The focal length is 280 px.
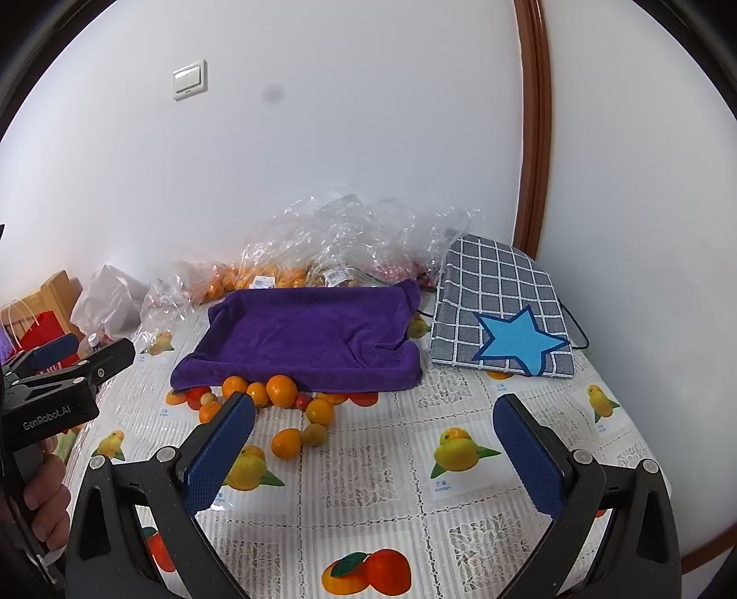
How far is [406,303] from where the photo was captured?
48.4cm

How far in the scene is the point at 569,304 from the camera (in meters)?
0.546

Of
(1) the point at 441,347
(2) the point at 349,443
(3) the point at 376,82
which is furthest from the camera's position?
(3) the point at 376,82

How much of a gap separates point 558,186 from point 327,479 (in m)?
0.730

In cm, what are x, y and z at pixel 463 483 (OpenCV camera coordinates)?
(9.6, 18.3, 25.5)

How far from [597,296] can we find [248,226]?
0.797 meters

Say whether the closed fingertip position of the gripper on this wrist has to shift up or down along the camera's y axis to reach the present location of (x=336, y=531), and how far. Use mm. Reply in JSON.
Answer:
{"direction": "down", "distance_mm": 179}

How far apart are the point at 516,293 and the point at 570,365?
0.179 metres

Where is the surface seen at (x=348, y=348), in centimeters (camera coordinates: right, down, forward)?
(-3.9, 5.3, 43.5)

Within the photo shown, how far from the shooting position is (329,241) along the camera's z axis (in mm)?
590

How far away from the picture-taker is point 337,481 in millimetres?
266

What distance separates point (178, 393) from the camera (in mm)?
351

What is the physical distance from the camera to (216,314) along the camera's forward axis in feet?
1.535

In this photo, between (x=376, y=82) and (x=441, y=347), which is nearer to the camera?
(x=441, y=347)

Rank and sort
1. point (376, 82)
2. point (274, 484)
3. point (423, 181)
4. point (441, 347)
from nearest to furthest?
point (274, 484) → point (441, 347) → point (376, 82) → point (423, 181)

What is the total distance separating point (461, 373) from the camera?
1.277 ft

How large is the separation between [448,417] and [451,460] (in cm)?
6.1

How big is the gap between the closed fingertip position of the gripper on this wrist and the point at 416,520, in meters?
0.199

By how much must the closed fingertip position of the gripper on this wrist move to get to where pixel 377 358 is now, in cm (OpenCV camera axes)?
(0.4, 3.0, 28.2)

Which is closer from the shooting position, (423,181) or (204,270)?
(204,270)

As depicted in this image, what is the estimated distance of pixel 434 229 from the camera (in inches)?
19.42

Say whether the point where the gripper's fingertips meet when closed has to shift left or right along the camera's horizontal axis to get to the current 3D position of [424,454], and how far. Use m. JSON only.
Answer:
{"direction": "right", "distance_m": 0.057}

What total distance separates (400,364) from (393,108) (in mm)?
530

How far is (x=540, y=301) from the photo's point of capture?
1.531 feet

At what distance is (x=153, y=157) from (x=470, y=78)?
2.588 feet

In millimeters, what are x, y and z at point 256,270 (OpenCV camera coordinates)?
(-260, -96, 587)

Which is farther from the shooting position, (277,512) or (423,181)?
(423,181)
